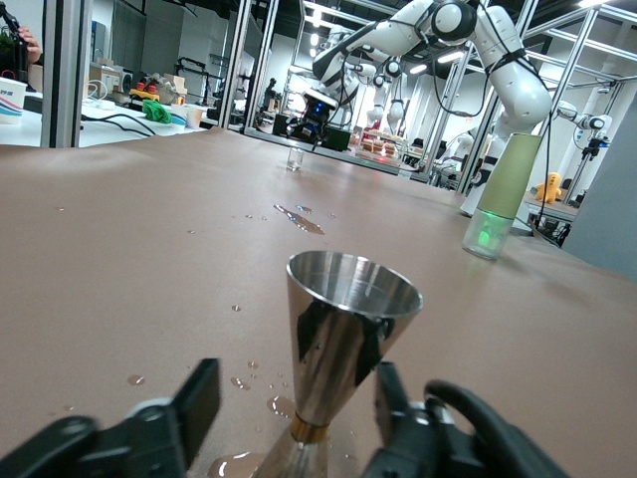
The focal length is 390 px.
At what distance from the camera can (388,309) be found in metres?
0.167

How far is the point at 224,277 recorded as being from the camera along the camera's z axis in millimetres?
374

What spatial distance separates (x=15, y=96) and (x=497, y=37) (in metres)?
1.174

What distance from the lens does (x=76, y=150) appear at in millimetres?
679

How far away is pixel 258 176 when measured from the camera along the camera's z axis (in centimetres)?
91.7

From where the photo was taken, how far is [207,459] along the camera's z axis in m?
0.185

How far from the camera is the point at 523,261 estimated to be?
0.790 metres

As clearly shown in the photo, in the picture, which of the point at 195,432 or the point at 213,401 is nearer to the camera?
the point at 195,432

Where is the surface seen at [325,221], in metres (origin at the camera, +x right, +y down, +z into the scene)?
(0.008, -0.038, 0.678)

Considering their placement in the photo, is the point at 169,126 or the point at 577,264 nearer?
the point at 577,264

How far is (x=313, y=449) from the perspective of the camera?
7.04 inches

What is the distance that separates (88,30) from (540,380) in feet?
2.481

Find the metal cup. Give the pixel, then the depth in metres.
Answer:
[351,334], 0.134 metres

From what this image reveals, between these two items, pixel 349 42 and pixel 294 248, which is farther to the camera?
pixel 349 42

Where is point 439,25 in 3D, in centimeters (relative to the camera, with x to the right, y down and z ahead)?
(32.6, -60.2, 105.9)

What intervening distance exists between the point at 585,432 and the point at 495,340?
0.120m

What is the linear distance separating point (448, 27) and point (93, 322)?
1.137 m

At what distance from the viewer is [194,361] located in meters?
0.249
